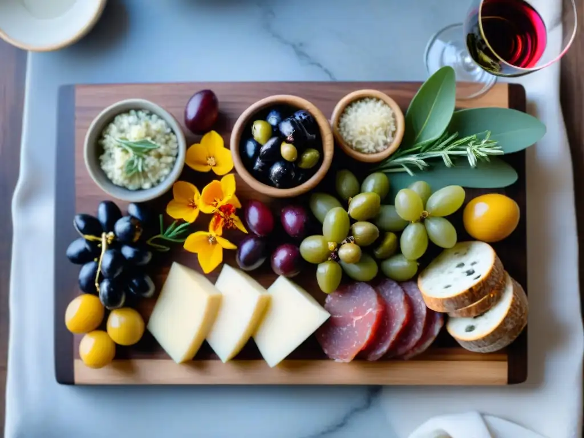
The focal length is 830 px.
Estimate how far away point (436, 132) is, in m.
0.615
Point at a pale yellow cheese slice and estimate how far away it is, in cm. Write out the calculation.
Location: (184, 313)
Endpoints: (174, 361), (192, 270)
Apparent span = sqrt((192 - 174)^2 + (361 - 270)^2) = 93 px
Physical span: about 7.0 cm
Depth = focal length * physical span / apparent span = 830 * 7.0 / 93 = 62.5 cm
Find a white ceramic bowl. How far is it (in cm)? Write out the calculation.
Location: (98, 150)
Endpoints: (106, 108), (155, 197)
Apparent span = sqrt((155 - 106)^2 + (197 - 108)^2) = 102 px
Physical span: about 7.3 cm
Depth = focal length * physical span / apparent span = 830 * 7.3 / 102 = 59.4 cm
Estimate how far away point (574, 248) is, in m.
0.657
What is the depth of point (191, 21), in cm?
67.8
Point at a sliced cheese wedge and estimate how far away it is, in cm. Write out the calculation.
Location: (236, 312)
Endpoints: (224, 361), (245, 274)
Apparent span = sqrt((245 - 224)^2 + (361 - 274)^2) = 89 px
Physical span: about 6.8 cm
Depth = focal length * physical span / apparent span = 830 * 6.8 / 89 = 63.4 cm
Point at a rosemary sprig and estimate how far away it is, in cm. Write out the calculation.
Location: (443, 151)
Endpoints: (375, 168), (497, 142)
Apparent span = sqrt((497 - 375)^2 + (168 - 142)^2) = 125 px
Physical span: about 9.2 cm
Depth = focal length * physical span / apparent span = 830 * 9.2 / 125 = 61.1 cm
